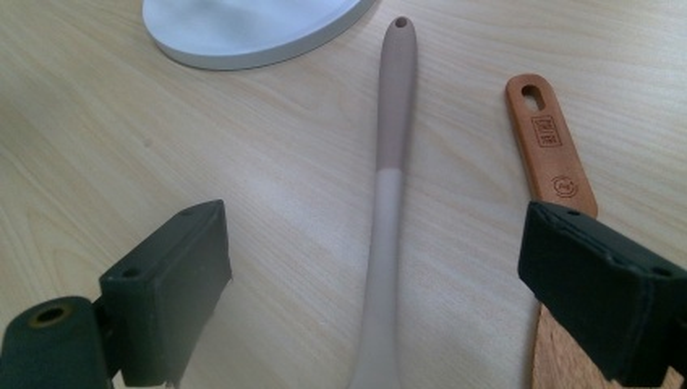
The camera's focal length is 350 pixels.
nearest pick (pixel (21, 25), pixel (240, 318)):
pixel (240, 318)
far object pixel (600, 300) vs pixel (273, 151):
pixel (273, 151)
true distance pixel (21, 25) to pixel (273, 151) (centimetres):
32
viewer distance to pixel (470, 122) (centimetres):
20
